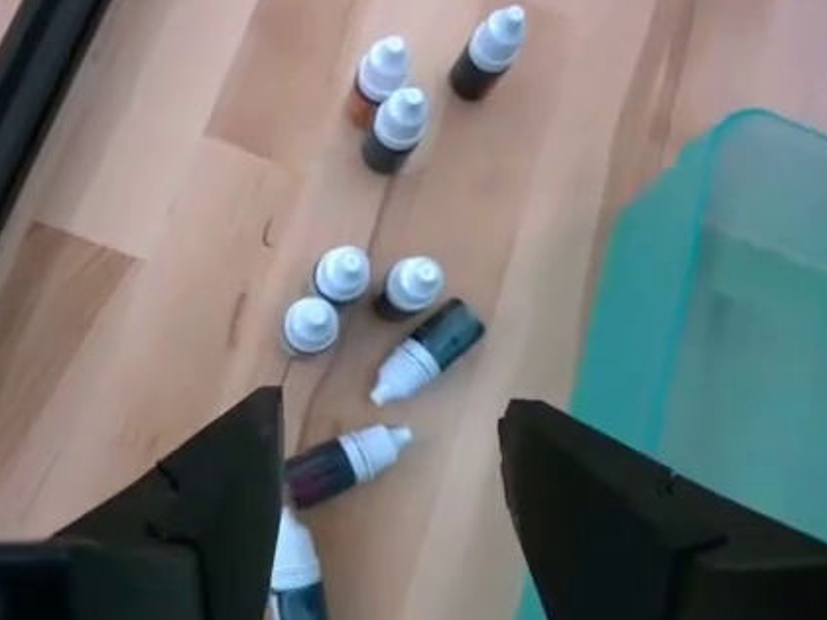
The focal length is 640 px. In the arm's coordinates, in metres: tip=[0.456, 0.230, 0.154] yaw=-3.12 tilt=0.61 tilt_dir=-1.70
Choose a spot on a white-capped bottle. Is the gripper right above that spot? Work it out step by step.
White-capped bottle: at (408, 294)
Going straight down, the gripper lands at: (339, 445)
Offset right in the picture ≈ 0.021 m
Offset up in the picture ≈ 0.048 m
Picture right, in the arm's axes = (cos(yaw), sin(yaw)) = (cos(-3.12), sin(-3.12)) = (-1.000, -0.022)
Picture up, in the arm's axes = (-sin(yaw), cos(yaw)) = (0.022, -1.000)
Move = offset right × picture right + offset up × picture up = 0.021 × (-1.000, -0.022) + 0.048 × (0.022, -1.000) = (-0.020, -0.048) m
New position = tip + move = (0.456, 0.230) + (-0.020, -0.048) = (0.436, 0.182) m
Distance to move = √((-0.020)² + (-0.048)²) = 0.052 m
Lined up (within 0.02 m)? 0.052 ≥ 0.02, so no
